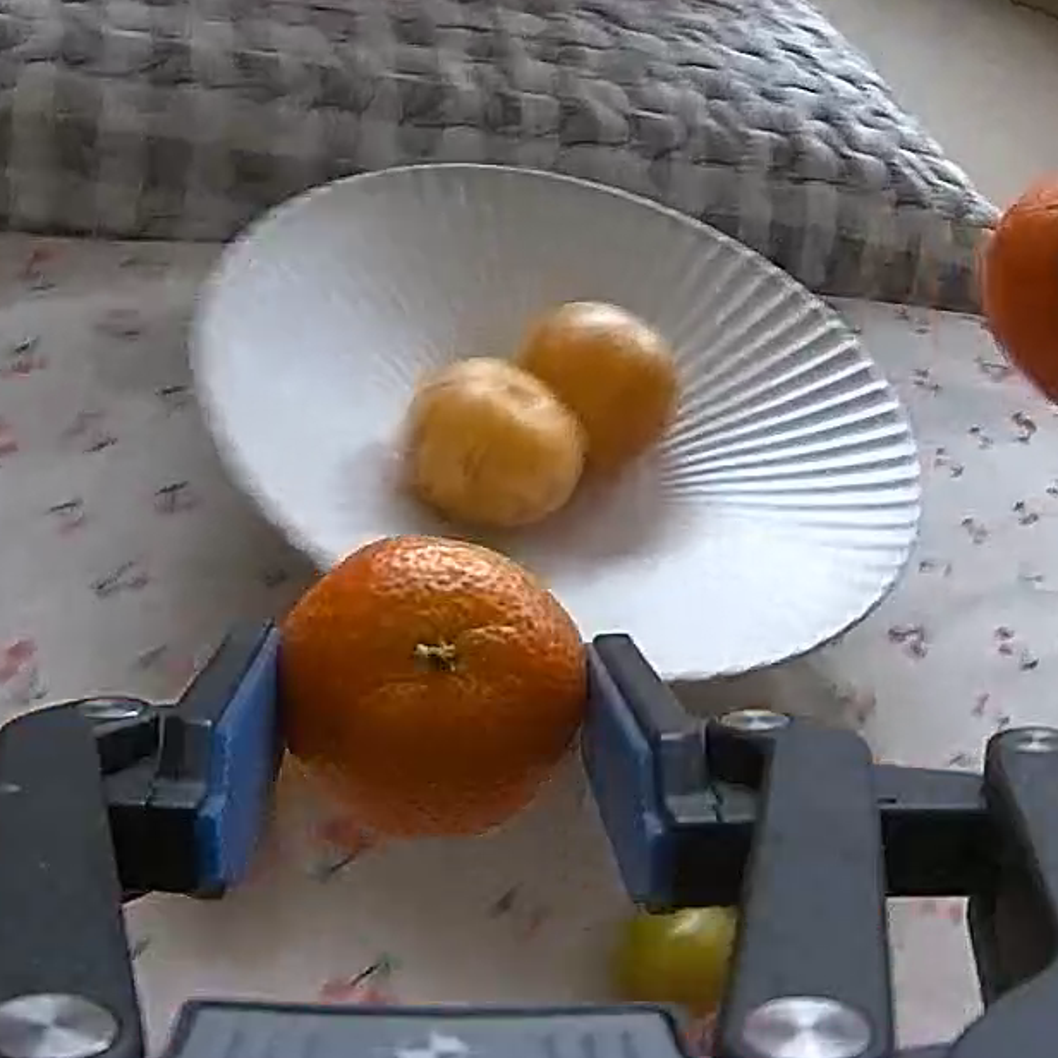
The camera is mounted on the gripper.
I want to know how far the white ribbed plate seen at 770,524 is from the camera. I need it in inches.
14.1

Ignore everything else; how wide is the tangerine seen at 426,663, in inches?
1.3

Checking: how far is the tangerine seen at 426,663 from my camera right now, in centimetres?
13.7

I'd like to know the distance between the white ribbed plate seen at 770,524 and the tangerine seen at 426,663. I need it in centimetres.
24.1

